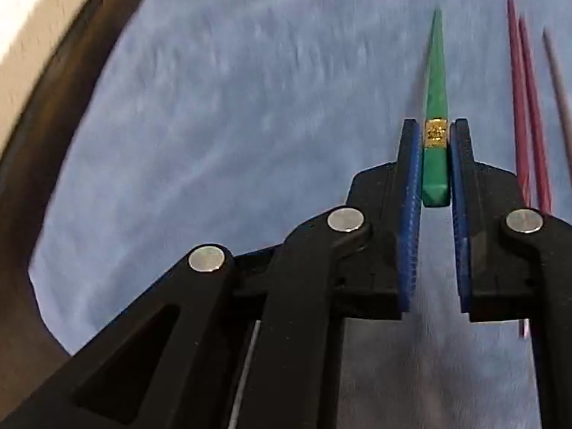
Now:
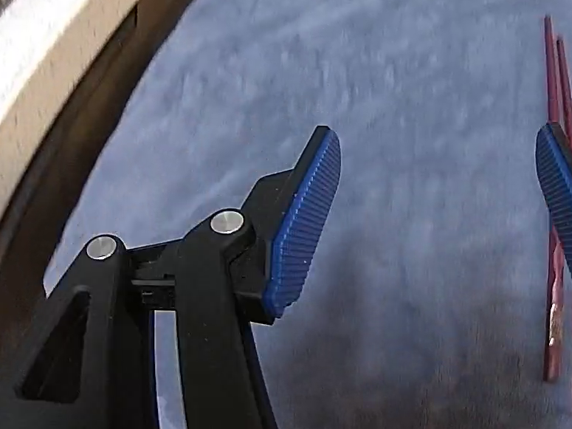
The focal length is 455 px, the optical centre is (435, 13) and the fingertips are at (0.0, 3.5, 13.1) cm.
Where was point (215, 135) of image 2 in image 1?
[193, 113]
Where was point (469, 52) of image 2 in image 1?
[436, 30]
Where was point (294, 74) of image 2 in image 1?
[268, 50]
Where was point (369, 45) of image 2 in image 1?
[341, 21]
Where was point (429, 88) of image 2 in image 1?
[400, 64]
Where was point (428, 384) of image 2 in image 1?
[418, 345]
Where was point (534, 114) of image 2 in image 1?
[500, 92]
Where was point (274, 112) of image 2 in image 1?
[251, 89]
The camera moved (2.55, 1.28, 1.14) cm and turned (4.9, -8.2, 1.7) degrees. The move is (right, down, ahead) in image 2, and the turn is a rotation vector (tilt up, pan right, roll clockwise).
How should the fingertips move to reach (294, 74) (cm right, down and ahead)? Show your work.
In image 1: (268, 50)
Lens distortion: small
Corrected for the turn = (268, 50) rotated by (-4.9, 8.2, -1.7) degrees = (339, 91)
Disparity in x = 339 − 294 = 45 px
Pixels from centre = 339 − 435 = -96 px
Depth = (focal length × move right − pixels from centre × move ahead) ÷ disparity = (455 × 2.55 − (-96) × 1.14) ÷ 45 = (1160.25 − (-109.44)) ÷ 45 = 1269.69 ÷ 45 = 28.2 cm
Right of the camera ≈ -9.1 cm
Down from the camera ≈ 4.0 cm
Offset = (right, down, depth) − fingertips = (-9.1, 4.0, 28.2) − (0.0, 3.5, 13.1) = (-9.1, 0.5, 15.1) cm
Between the fingers? no
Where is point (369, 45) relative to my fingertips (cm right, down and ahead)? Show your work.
In image 1: (341, 21)
Lens distortion: small
Corrected for the turn = (341, 21) rotated by (-4.9, 8.2, -1.7) degrees = (408, 61)
Disparity in x = 408 − 369 = 39 px
Pixels from centre = 408 − 435 = -27 px
Depth = (focal length × move right − pixels from centre × move ahead) ÷ disparity = (455 × 2.55 − (-27) × 1.14) ÷ 39 = (1160.25 − (-30.78)) ÷ 39 = 1191.03 ÷ 39 = 30.5 cm
Right of the camera = (x − centre x) × depth ÷ focal length = (369 − 435) × 30.5 ÷ 455 = -4.4 cm
Down from the camera = (y − centre y) × depth ÷ focal length = (45 − 13) × 30.5 ÷ 455 = 2.1 cm
Offset = (right, down, depth) − fingertips = (-4.4, 2.1, 30.5) − (0.0, 3.5, 13.1) = (-4.4, -1.4, 17.4) cm
Between the fingers? no
